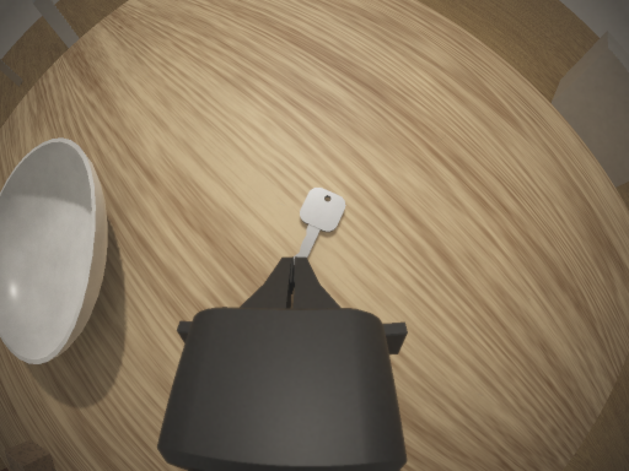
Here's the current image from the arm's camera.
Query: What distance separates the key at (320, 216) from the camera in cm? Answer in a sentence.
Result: The key at (320, 216) has a depth from the camera of 15.5cm.
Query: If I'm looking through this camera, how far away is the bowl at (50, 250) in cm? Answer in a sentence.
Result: The distance from the camera to the bowl at (50, 250) comes out to 14.8cm.
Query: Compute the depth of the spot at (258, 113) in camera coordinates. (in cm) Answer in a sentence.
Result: The spot at (258, 113) lies at roughly 17.4cm from the camera.
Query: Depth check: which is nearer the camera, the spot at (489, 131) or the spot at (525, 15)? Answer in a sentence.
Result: Between the spot at (525, 15) and the spot at (489, 131), the nearer to the camera turns out to be the spot at (489, 131).
